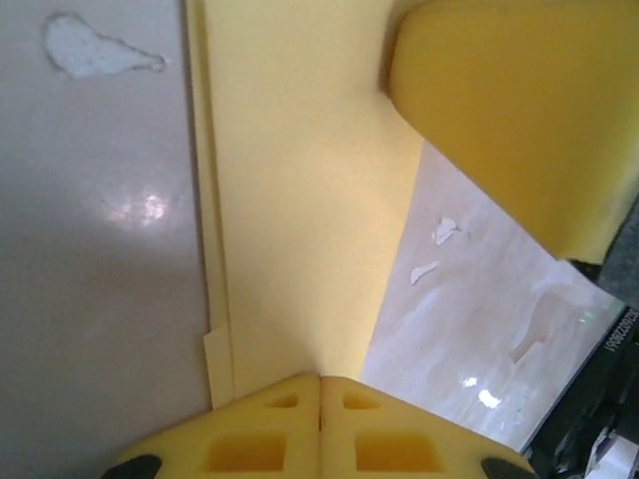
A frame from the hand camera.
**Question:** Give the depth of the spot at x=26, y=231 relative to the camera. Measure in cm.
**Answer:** About 5cm from the camera.

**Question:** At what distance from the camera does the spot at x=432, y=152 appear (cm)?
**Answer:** Looks like 10cm.

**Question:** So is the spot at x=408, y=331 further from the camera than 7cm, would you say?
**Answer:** Yep.

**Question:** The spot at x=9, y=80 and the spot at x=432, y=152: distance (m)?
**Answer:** Around 0.07m, point to point.

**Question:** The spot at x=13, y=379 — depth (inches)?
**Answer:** Depth: 2in.

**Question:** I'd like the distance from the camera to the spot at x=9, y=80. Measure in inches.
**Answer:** 2in or so.

